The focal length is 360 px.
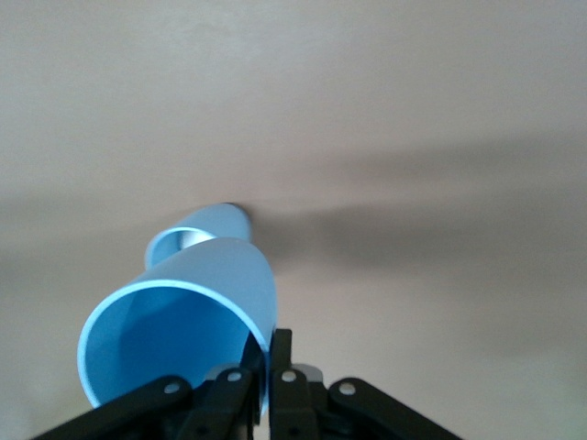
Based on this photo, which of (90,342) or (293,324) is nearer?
(90,342)

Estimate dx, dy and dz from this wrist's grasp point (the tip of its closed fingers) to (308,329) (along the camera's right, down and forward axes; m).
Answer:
(0.027, 0.073, 0.271)

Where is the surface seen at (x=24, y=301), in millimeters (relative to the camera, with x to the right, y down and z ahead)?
(-359, 105, 465)

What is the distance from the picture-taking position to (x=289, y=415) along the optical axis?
9.2cm

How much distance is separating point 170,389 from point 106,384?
0.201 ft

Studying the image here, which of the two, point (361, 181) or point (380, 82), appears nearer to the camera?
point (380, 82)

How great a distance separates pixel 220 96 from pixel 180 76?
44mm

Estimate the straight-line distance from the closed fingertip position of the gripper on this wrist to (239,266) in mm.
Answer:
42

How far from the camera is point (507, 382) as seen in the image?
0.43 metres

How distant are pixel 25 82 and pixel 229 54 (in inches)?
8.63

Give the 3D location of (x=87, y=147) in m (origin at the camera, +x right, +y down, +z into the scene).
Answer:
(-0.225, -0.081, 0.381)

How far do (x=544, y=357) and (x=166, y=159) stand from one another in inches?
19.27

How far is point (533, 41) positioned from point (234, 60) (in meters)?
0.27

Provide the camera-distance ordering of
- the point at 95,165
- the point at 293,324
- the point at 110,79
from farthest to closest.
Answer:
1. the point at 293,324
2. the point at 95,165
3. the point at 110,79

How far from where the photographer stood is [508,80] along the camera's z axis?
1.043 feet

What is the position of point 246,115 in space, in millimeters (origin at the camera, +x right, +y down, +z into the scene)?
(-49, -105, 353)

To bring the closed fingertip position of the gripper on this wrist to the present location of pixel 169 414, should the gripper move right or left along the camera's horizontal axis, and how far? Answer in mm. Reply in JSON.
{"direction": "left", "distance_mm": 26}

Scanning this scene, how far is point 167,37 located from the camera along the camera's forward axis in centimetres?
33.5

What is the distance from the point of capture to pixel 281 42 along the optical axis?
1.071ft

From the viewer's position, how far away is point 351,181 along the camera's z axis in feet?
1.20

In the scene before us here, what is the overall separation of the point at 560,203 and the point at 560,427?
306 millimetres

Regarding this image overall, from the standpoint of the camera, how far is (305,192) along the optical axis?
0.37 metres

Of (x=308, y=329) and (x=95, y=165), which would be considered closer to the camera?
(x=95, y=165)

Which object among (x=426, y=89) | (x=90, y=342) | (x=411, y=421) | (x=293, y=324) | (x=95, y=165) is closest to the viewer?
(x=411, y=421)

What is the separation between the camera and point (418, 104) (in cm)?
33.3

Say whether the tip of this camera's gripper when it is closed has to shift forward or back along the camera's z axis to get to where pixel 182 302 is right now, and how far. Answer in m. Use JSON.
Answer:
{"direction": "forward", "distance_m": 0.051}

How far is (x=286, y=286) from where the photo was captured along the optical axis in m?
0.42
